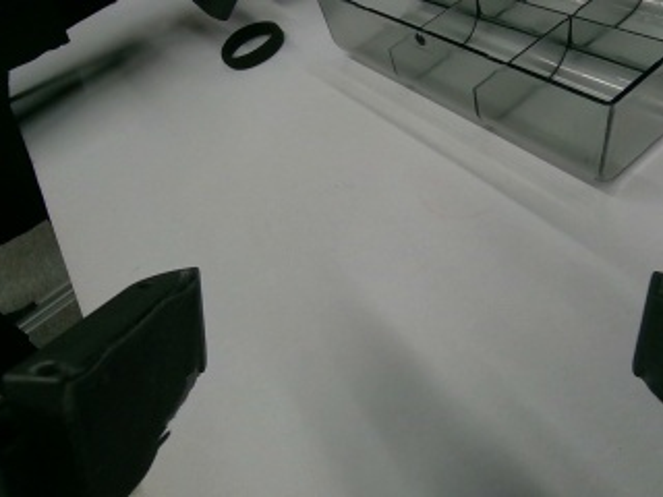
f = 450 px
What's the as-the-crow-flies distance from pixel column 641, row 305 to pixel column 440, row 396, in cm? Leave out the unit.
7.1
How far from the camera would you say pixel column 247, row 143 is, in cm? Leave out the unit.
26.2
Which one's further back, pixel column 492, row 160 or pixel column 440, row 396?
pixel column 492, row 160
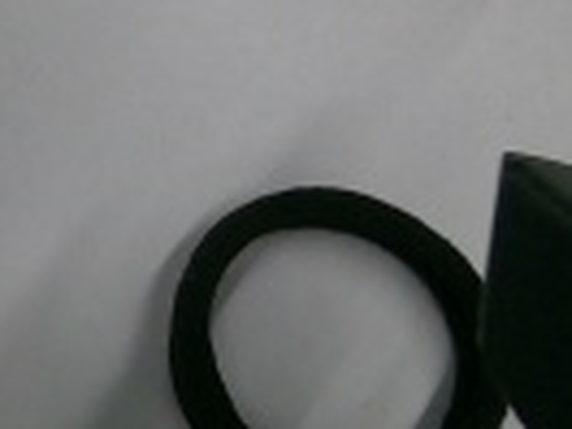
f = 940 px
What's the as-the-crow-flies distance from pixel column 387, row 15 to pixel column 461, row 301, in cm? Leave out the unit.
4.9
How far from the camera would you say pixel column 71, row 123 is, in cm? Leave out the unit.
13.9
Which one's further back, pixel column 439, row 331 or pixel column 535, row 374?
pixel column 439, row 331
